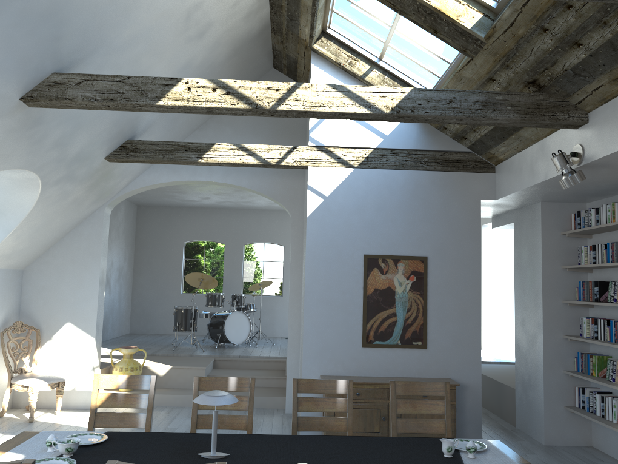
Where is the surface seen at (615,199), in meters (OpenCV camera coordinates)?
(3.30, -0.35, 5.79)

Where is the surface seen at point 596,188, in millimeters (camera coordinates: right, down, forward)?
(2913, -436, 5445)

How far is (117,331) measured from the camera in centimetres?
1141

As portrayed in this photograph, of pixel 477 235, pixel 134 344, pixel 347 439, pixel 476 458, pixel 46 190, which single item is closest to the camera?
pixel 476 458

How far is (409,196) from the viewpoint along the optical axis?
6266 millimetres

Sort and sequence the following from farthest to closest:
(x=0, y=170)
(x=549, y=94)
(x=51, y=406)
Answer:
(x=51, y=406)
(x=0, y=170)
(x=549, y=94)

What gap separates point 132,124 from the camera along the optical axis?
5.98 m

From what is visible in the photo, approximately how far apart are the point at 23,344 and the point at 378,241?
16.1 ft

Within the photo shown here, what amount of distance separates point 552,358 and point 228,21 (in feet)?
16.9

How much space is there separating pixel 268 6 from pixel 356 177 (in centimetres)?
214

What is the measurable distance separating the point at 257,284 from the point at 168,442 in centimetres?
738

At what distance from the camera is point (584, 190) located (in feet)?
18.1

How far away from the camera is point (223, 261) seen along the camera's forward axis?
12.6 meters

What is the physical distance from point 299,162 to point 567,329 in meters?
3.64

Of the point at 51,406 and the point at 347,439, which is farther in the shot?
the point at 51,406

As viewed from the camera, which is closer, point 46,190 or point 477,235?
point 46,190

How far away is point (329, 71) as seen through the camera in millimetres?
6373

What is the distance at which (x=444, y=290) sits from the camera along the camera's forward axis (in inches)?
243

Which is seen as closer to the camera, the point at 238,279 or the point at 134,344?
the point at 134,344

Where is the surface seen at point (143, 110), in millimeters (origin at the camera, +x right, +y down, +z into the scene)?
(-1347, -993, 4382)

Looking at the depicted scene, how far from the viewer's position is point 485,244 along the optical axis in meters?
11.1

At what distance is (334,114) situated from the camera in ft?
14.3

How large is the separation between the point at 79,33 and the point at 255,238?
341 inches
